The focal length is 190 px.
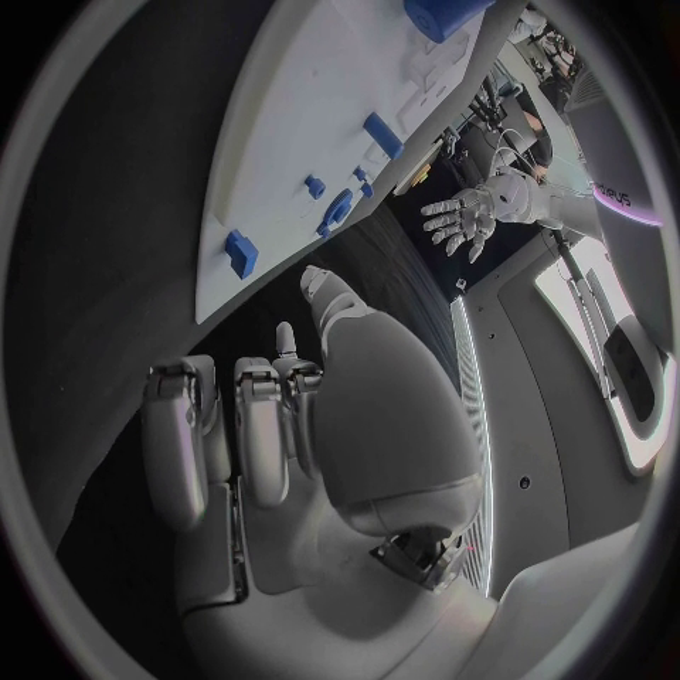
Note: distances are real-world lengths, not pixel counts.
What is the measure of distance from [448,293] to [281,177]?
3739mm

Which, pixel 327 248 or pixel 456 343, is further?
pixel 456 343

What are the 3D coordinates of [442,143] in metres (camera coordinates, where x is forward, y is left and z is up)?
(1.140, -0.917, 1.332)

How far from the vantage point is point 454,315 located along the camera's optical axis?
2763 millimetres

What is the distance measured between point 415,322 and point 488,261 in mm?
2271

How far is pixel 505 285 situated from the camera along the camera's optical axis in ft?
6.901

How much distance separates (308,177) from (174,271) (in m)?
0.117

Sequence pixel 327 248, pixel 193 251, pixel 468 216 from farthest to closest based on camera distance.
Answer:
pixel 327 248 → pixel 468 216 → pixel 193 251

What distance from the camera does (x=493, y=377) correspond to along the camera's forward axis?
61.82 inches

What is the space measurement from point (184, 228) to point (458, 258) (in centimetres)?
361.5

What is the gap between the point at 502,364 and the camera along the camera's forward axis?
1551 millimetres

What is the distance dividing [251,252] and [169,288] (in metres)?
0.065

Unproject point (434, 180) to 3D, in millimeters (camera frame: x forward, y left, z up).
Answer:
(2140, -1413, 1807)

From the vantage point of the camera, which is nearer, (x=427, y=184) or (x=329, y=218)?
(x=329, y=218)

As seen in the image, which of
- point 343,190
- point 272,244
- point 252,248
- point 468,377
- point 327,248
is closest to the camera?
point 252,248

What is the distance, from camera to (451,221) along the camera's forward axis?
340 mm

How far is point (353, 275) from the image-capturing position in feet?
3.737

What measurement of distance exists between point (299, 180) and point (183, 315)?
0.139 m

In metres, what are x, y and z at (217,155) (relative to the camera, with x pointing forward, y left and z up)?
(0.068, 0.059, 0.075)

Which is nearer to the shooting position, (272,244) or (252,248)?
(252,248)

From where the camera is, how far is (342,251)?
1.151 metres

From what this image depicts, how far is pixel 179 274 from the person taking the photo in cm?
10.7

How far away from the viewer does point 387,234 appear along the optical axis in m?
1.975
